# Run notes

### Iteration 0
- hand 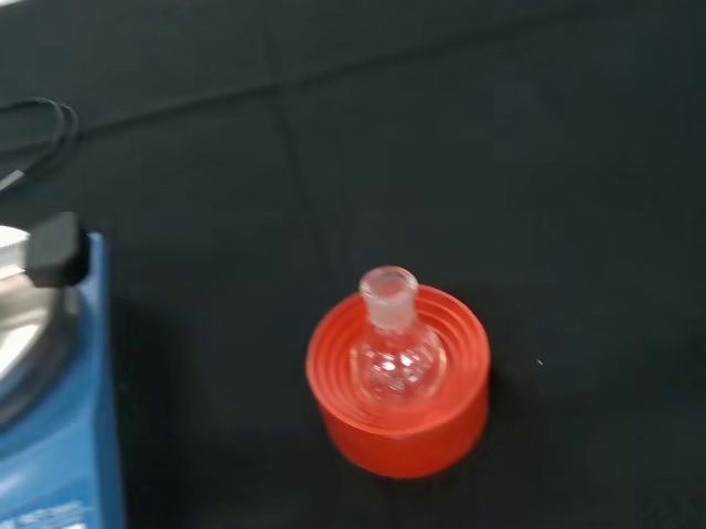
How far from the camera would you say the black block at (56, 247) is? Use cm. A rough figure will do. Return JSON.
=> {"estimate_cm": 35}
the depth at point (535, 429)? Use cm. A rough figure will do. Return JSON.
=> {"estimate_cm": 37}
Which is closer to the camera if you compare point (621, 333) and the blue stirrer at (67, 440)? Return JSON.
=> {"estimate": "blue stirrer at (67, 440)"}
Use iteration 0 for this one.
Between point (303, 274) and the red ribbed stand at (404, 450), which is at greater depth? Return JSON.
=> {"estimate": "point (303, 274)"}

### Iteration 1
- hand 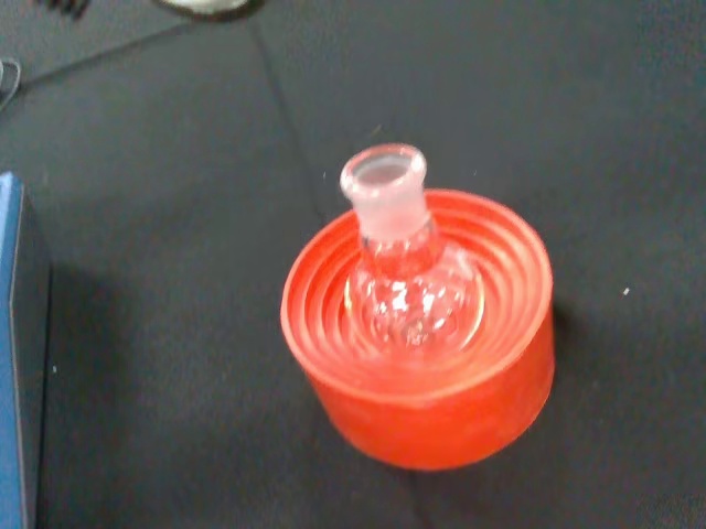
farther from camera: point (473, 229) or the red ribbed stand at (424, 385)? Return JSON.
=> {"estimate": "point (473, 229)"}
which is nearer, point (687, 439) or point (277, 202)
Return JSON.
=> {"estimate": "point (687, 439)"}

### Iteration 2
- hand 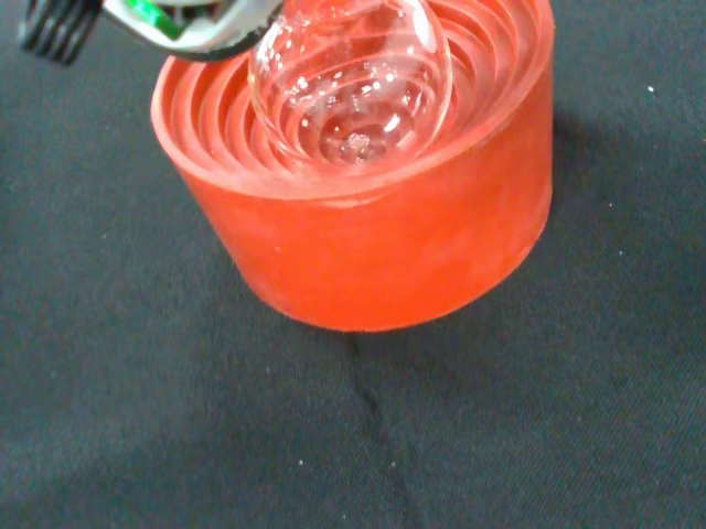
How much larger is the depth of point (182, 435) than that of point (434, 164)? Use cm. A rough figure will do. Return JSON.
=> {"estimate_cm": 3}
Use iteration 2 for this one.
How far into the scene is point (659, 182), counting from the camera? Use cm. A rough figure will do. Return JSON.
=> {"estimate_cm": 18}

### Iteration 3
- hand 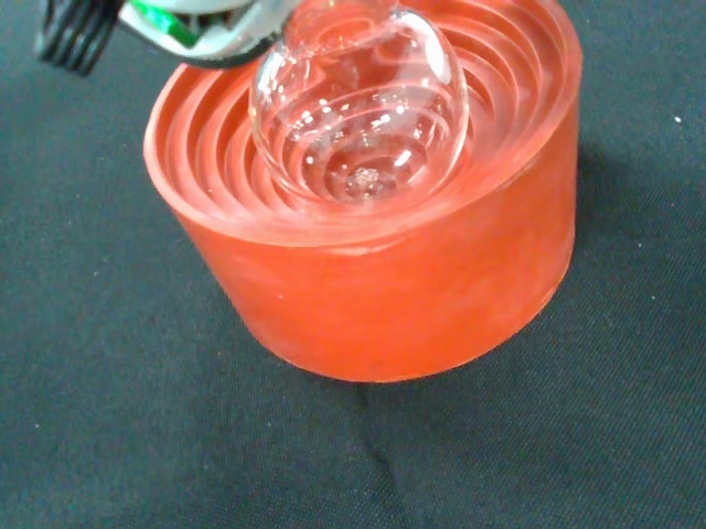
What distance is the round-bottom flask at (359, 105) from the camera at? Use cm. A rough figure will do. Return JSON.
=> {"estimate_cm": 15}
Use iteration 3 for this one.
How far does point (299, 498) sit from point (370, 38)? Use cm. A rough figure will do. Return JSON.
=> {"estimate_cm": 10}
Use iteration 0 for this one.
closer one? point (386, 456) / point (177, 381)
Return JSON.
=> {"estimate": "point (386, 456)"}
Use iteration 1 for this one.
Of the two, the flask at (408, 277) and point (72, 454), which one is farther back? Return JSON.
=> {"estimate": "point (72, 454)"}
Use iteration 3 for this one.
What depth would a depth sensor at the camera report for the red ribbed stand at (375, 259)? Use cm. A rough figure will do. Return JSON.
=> {"estimate_cm": 12}
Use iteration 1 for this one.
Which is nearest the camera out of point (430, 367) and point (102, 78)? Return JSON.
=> {"estimate": "point (430, 367)"}
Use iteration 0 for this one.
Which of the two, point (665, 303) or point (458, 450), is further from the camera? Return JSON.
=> {"estimate": "point (665, 303)"}
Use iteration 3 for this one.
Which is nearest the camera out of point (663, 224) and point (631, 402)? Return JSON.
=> {"estimate": "point (631, 402)"}
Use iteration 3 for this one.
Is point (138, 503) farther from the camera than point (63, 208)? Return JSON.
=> {"estimate": false}
